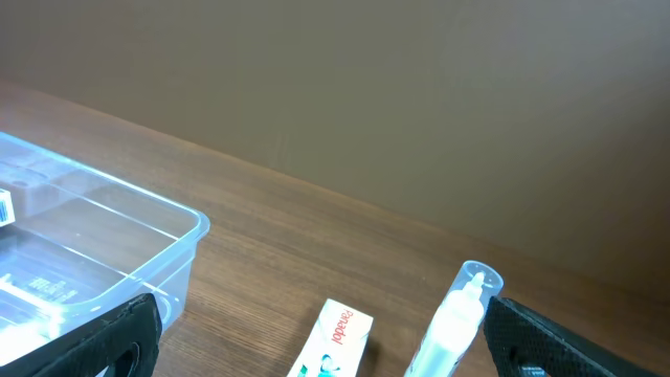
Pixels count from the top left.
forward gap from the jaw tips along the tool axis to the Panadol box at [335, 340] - 14 cm
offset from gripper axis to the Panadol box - right by 0 cm, down by 18 cm
